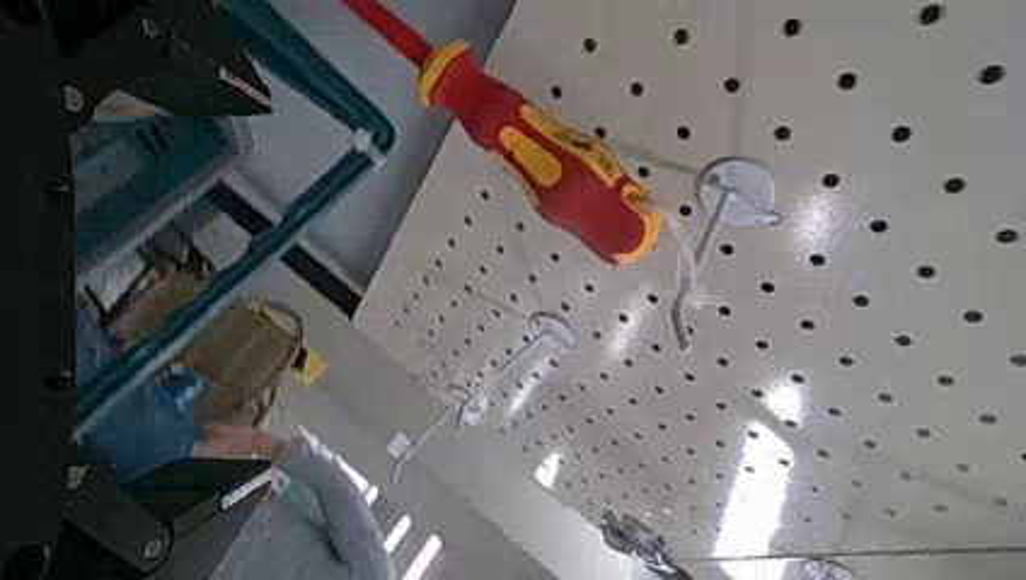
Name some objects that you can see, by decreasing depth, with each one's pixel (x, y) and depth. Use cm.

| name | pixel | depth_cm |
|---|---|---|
| metal pegboard hook | [552, 332] | 37.4 |
| white pegboard | [860, 380] | 27.3 |
| metal pegboard hook | [736, 192] | 23.9 |

